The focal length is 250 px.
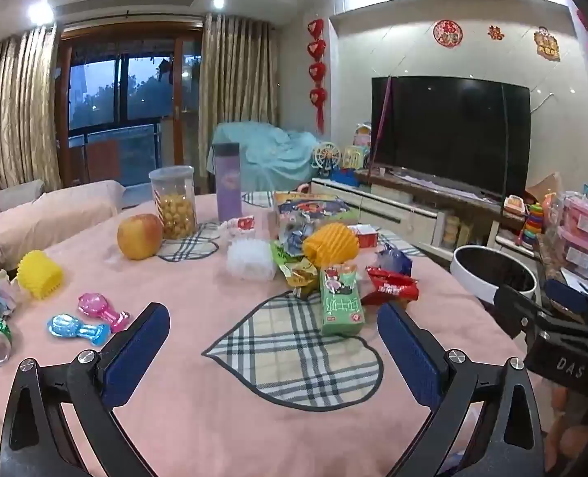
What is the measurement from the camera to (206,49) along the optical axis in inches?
77.88

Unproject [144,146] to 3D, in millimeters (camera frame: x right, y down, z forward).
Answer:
(-2268, -1421, 3197)

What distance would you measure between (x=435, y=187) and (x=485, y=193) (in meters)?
0.352

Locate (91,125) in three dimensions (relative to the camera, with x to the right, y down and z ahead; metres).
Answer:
(-2.930, -1.667, 2.536)

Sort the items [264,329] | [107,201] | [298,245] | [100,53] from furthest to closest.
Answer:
[100,53] > [107,201] > [298,245] > [264,329]

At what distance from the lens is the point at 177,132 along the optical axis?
235.8cm

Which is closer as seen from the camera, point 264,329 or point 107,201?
point 264,329

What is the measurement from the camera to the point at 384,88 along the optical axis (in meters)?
1.512

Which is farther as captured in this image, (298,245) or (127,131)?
(127,131)

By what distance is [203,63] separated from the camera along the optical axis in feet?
6.710

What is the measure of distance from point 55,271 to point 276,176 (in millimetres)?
1816

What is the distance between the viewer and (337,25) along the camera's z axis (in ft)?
5.862

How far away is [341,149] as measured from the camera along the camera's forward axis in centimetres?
223.7

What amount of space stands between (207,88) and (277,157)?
1.143 meters

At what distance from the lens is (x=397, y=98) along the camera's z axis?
147.2 cm

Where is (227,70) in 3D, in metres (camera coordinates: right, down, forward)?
(-0.682, -1.827, 2.233)

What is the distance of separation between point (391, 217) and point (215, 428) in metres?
1.628

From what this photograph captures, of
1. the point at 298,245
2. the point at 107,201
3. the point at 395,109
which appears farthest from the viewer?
the point at 395,109

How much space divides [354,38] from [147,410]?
2620 mm

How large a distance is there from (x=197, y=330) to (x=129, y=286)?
0.499 feet

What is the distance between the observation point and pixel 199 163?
2488mm

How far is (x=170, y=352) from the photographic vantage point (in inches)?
8.92

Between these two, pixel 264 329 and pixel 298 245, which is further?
pixel 298 245
